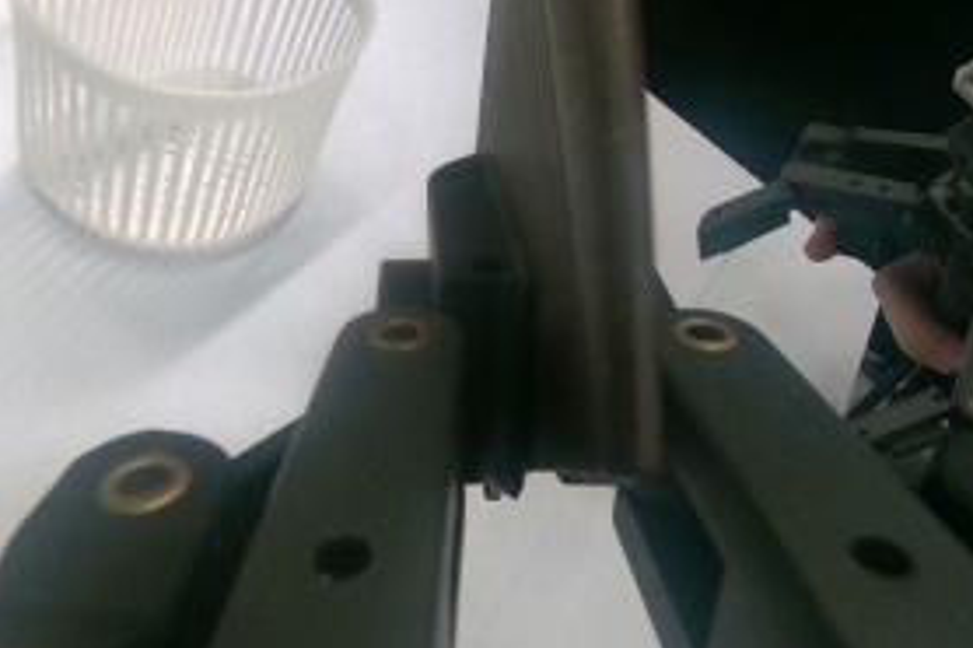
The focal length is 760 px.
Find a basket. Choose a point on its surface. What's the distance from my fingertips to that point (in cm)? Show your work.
Where the fingertips would meet: at (492, 261), depth ≈ 10.8 cm
Basket: at (194, 12), depth ≈ 33.6 cm
Forward = object depth - fingertip depth = 33.6 - 10.8 = 22.8 cm
Right of the fingertips ≈ -12.2 cm
Down from the fingertips ≈ -12.1 cm
Total distance = √(forward² + right² + down²) = √(22.8² + (-12.2)² + (-12.1)²) = 28.5 cm
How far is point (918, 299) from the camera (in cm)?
28.8
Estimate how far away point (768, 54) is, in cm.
65.1
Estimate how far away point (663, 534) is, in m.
0.080
